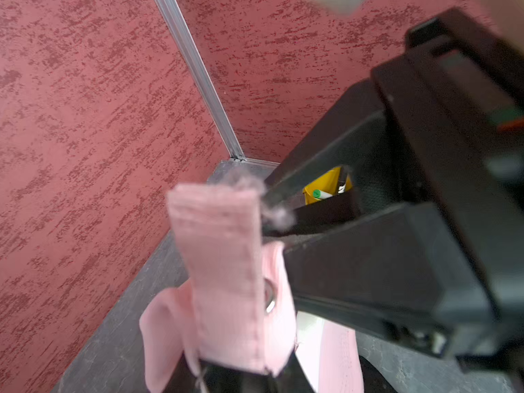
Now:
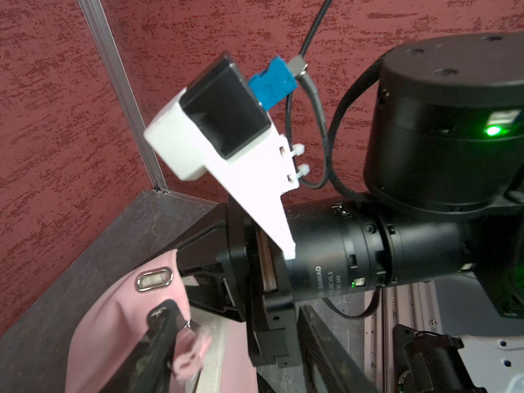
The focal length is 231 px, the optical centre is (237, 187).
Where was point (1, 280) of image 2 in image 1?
[118, 245]
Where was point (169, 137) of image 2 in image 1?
moved
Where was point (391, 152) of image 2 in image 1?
moved
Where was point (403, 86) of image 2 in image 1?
moved
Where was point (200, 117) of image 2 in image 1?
moved
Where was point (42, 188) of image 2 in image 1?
[136, 165]
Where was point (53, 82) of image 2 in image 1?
[130, 62]
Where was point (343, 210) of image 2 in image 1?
moved
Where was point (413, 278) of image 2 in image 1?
moved
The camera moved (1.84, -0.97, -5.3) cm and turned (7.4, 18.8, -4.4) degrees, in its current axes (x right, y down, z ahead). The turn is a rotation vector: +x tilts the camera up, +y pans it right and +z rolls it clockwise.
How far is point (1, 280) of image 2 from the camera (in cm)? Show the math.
In image 1: (118, 245)
Lens distortion: small, but non-square pixels can throw off triangulation
Depth ≈ 48.1 cm
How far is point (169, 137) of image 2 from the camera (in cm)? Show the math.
In image 1: it moved, so can't triangulate
Depth ≈ 9.1 cm
